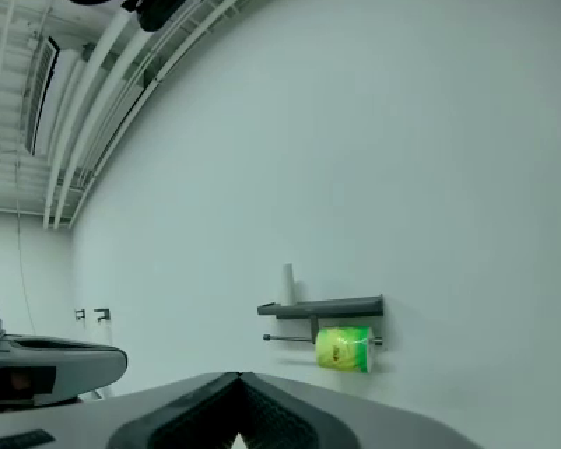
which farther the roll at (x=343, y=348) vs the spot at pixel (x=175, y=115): spot at pixel (x=175, y=115)
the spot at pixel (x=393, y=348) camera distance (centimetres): 41.2
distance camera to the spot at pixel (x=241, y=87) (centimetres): 84.3
